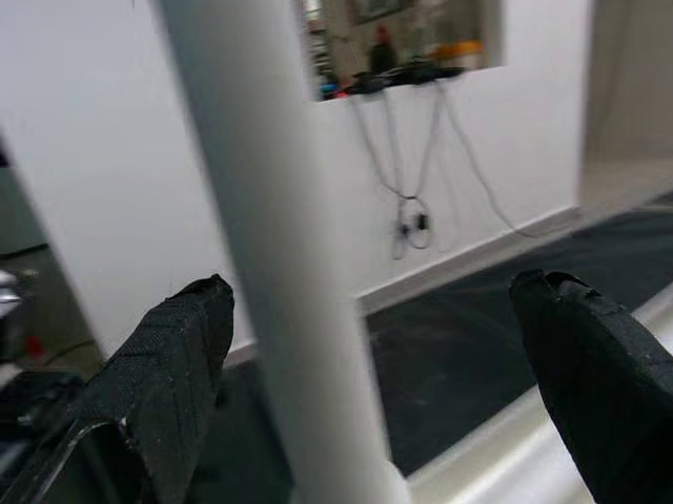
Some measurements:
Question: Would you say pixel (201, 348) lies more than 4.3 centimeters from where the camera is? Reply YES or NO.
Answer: YES

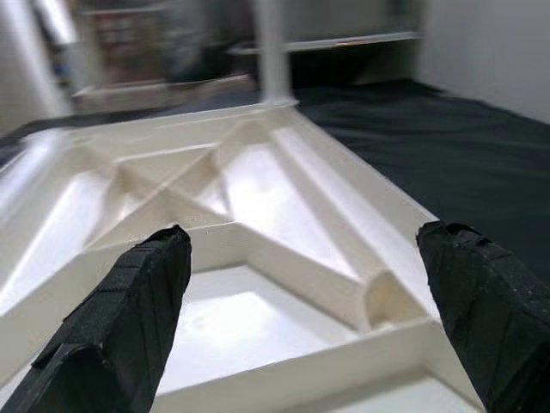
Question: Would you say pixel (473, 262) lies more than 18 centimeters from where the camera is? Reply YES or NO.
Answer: NO

